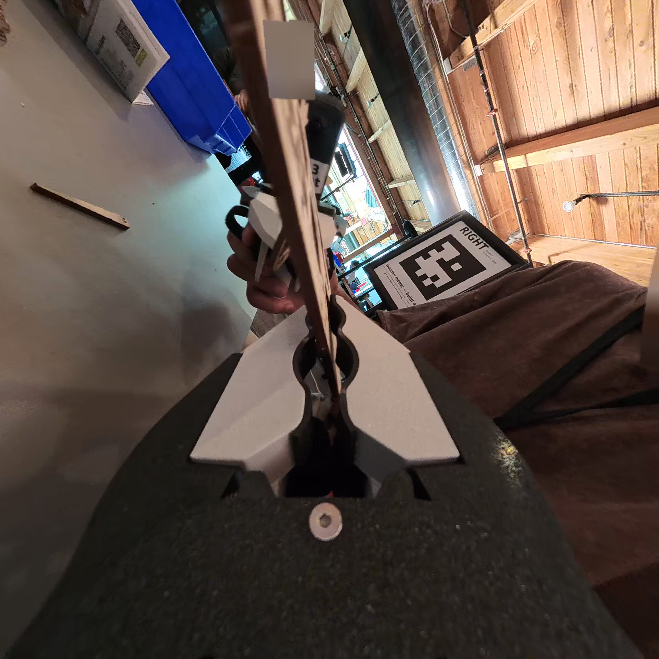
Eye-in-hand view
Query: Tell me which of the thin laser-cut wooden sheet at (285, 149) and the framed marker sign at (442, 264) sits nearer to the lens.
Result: the thin laser-cut wooden sheet
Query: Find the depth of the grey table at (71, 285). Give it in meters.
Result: 0.126 m
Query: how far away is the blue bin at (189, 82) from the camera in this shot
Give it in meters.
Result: 0.412 m
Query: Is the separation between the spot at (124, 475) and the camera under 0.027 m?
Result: no
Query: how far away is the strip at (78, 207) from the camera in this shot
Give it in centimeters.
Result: 15.3 cm
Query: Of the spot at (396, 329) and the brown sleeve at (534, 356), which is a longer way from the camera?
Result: the spot at (396, 329)
